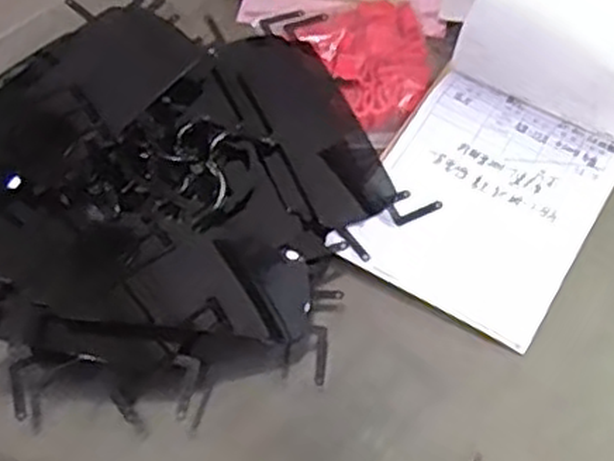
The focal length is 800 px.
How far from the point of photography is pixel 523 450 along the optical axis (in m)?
0.461

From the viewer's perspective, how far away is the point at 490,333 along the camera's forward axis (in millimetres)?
494

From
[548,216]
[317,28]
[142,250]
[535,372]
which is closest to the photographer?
[535,372]

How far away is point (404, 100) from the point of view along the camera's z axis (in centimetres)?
59.4

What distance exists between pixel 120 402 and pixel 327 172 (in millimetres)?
372

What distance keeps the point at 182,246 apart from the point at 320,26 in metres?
0.219

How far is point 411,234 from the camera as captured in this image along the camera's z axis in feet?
1.752

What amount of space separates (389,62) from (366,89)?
33 millimetres

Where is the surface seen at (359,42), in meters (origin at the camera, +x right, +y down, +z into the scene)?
(0.041, -0.144, 0.612)

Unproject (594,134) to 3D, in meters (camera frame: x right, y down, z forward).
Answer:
(0.208, -0.069, 0.562)

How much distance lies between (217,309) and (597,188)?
13.05 inches

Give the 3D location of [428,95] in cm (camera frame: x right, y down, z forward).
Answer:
(9.1, -10.1, 59.2)

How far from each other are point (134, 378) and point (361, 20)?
0.318 m

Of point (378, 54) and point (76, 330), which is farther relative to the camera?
point (378, 54)

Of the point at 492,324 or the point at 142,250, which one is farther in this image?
the point at 142,250

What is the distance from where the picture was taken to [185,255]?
2.267 ft

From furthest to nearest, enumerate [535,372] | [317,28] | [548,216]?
[317,28] → [548,216] → [535,372]

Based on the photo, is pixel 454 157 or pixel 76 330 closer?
pixel 76 330

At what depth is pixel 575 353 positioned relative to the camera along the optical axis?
0.481 m

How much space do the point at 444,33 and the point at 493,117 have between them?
0.357ft

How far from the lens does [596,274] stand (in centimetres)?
50.6

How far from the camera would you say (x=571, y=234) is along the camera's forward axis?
1.722 ft

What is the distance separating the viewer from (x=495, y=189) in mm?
548
